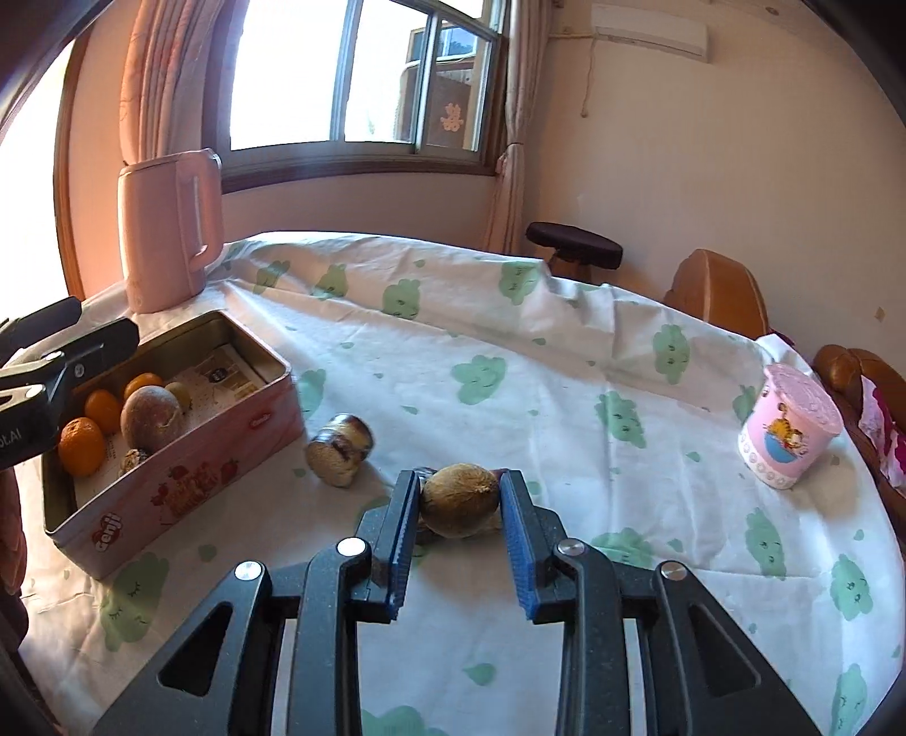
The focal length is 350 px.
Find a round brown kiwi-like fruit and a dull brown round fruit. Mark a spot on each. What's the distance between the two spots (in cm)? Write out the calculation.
Round brown kiwi-like fruit: at (460, 496), depth ≈ 11.1 cm
Dull brown round fruit: at (158, 423), depth ≈ 15.7 cm
Gap across the image ≈ 18.8 cm
Depth gap = 15.7 − 11.1 = 4.6 cm
Total distance = √(gap across the image² + depth gap²) = √(18.8² + 4.6²) = 19.4 cm
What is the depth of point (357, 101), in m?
1.106
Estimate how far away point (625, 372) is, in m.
0.307
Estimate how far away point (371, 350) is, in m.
0.304
